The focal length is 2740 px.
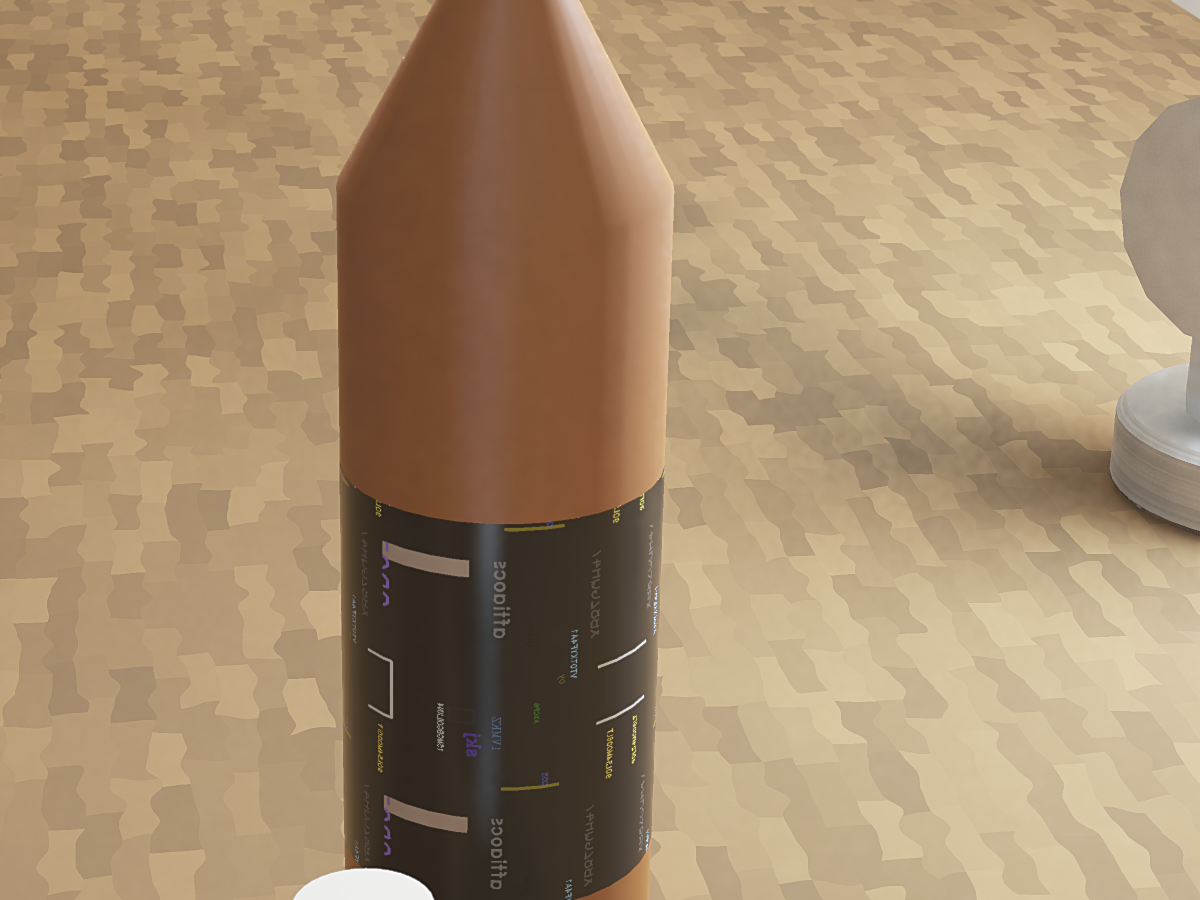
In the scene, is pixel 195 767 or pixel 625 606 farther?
pixel 195 767

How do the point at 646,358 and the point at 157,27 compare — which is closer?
the point at 646,358

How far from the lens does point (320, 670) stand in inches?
37.90

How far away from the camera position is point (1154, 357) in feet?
4.20

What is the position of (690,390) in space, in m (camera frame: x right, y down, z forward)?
(0.041, -0.027, 1.225)

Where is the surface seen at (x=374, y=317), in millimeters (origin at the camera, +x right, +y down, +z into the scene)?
(-57, -34, 695)

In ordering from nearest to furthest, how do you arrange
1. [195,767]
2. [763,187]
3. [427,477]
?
[427,477]
[195,767]
[763,187]

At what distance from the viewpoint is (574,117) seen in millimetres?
681

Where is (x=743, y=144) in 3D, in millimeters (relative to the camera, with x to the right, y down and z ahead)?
(84, -178, 1597)

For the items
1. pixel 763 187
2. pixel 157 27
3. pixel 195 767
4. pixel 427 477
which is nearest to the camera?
pixel 427 477

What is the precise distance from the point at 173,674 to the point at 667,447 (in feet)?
0.93

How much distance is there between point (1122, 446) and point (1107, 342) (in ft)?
0.62

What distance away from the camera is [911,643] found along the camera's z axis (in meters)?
0.99

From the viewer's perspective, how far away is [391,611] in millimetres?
722

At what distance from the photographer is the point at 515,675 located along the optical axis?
0.72 m

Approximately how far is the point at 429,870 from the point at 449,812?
20mm

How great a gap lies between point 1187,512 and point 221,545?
1.249ft

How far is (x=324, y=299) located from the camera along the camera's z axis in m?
1.33

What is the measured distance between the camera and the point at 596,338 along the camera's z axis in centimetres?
69.1

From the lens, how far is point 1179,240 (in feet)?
3.52

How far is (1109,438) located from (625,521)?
513mm

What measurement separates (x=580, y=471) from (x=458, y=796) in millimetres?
98
